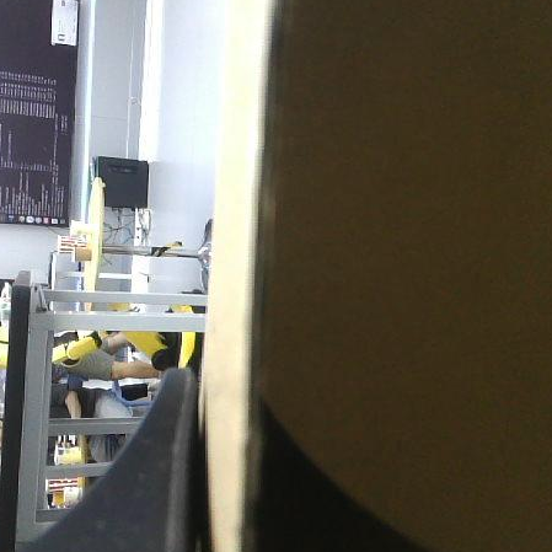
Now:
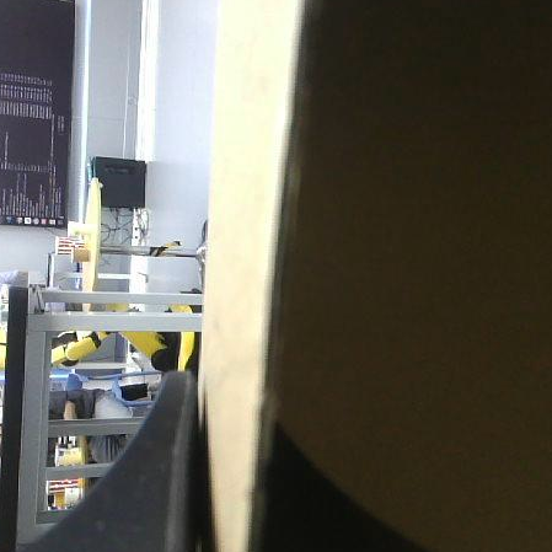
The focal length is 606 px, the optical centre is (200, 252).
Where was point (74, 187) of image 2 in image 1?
[76, 186]
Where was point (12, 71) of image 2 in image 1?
[16, 70]
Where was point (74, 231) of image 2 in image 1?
[76, 231]
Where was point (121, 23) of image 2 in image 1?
[125, 23]
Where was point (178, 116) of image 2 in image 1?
[181, 116]
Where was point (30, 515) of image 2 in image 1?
[29, 514]
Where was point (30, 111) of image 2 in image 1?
[33, 110]
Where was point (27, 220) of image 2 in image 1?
[29, 219]
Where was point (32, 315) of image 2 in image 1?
[34, 314]
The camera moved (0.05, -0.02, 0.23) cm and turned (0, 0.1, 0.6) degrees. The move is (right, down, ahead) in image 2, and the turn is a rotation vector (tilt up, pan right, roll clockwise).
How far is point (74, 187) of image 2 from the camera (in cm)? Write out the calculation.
Match in image 1: (76, 186)
Lens distortion: small
Corrected for the turn = (76, 186) rotated by (0, -0.1, -0.6) degrees = (74, 187)
Shift in x = 74 - 74 = 0 px, too small to triangulate
Depth by eye ≈ 562.8 cm
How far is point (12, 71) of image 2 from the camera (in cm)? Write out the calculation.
Match in image 1: (16, 70)
Lens distortion: small
Corrected for the turn = (16, 70) rotated by (0, -0.1, -0.6) degrees = (13, 72)
Shift in x = 13 - 12 = 1 px, too small to triangulate
Depth by eye ≈ 538.0 cm
